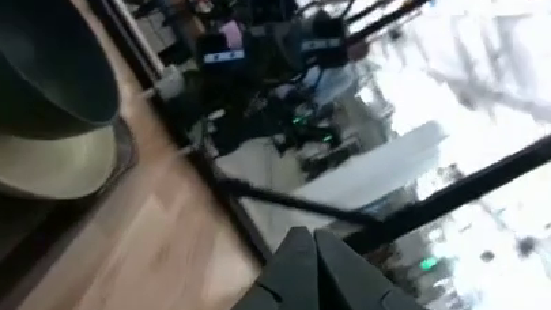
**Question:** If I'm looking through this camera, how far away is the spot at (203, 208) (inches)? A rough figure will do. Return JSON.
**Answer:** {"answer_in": 26}

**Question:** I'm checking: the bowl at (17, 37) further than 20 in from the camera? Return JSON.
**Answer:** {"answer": false}

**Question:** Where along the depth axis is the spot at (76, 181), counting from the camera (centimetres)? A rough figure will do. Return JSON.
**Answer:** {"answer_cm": 33}

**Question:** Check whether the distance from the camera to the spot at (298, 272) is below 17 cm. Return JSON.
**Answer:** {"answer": true}

